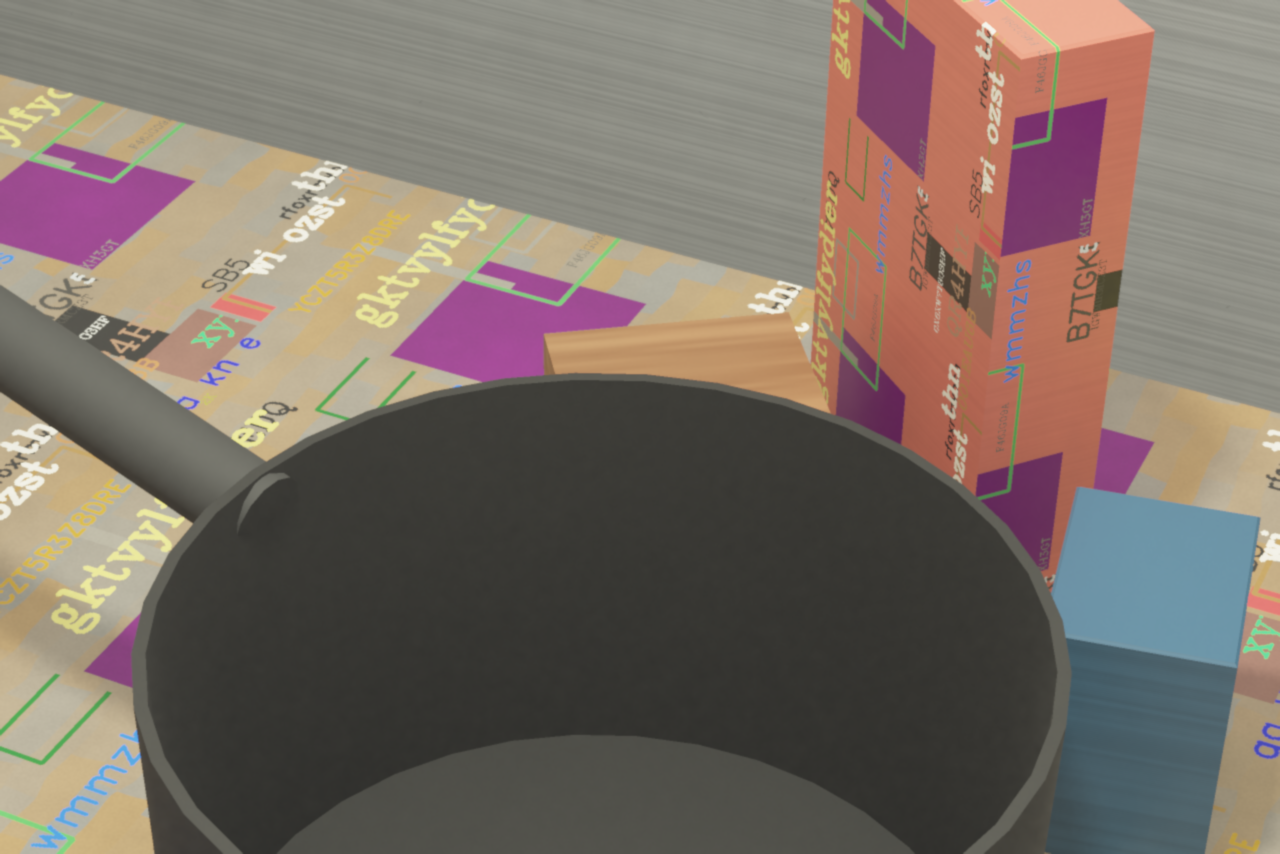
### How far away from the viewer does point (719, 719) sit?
76.4cm

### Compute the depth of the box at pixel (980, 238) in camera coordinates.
74.6cm

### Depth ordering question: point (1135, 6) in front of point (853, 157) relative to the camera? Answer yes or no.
No

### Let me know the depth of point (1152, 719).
71.2cm

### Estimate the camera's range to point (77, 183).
100.3cm

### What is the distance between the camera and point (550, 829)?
74.4cm

